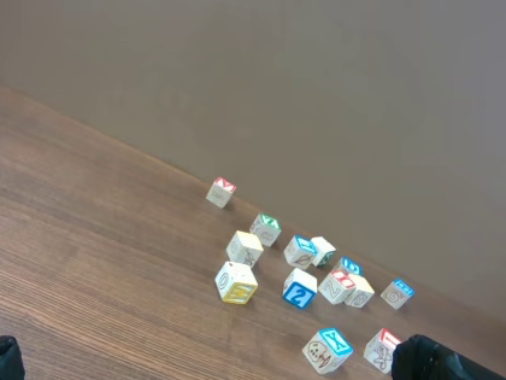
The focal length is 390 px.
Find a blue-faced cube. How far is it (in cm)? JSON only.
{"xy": [328, 349], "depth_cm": 37.3}
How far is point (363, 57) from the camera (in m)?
0.531
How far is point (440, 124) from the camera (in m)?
0.563
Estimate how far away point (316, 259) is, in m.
0.537
